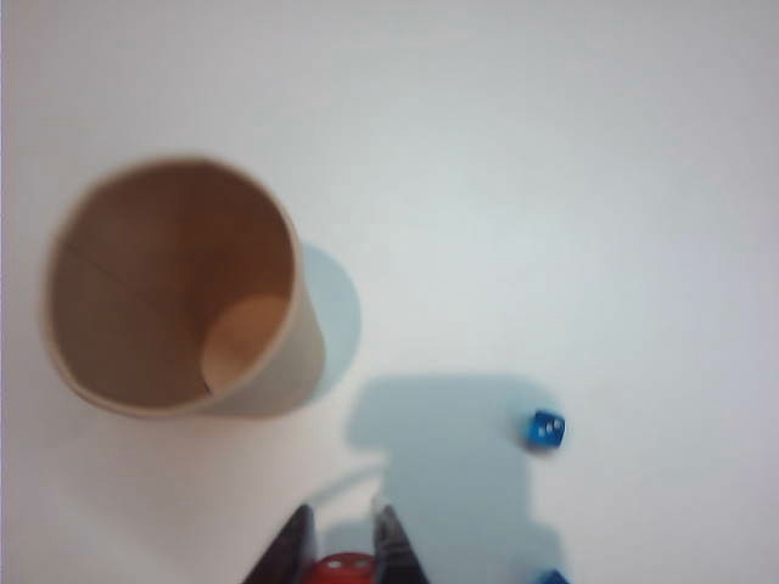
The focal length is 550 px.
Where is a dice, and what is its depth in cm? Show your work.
Location: (548, 426)
Opposite edges: (541, 447), (551, 412)
Apparent size = √((551 - 541)² + (447 - 412)²) = 36 px
Physical size ≈ 1.5 cm
Depth = focal length · physical size / apparent size = 550 · 1.5 / 36 = 22.9 cm
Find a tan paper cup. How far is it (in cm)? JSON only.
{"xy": [179, 313], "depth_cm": 22.4}
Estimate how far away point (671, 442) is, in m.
0.228
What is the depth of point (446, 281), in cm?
25.7
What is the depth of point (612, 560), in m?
0.215
